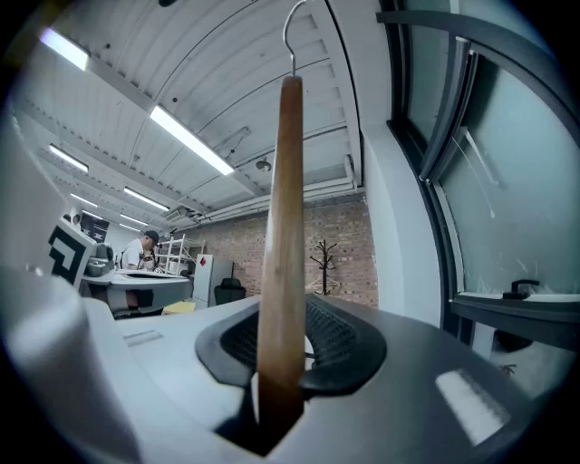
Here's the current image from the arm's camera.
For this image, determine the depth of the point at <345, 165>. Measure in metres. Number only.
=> 1.77
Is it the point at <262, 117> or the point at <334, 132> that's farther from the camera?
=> point at <334, 132>
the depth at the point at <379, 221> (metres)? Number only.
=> 1.27
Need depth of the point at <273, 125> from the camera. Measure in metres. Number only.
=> 1.36
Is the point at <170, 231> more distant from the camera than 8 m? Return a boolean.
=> false
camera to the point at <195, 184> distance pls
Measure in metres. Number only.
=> 2.42
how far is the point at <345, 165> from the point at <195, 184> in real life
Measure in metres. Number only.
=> 2.85
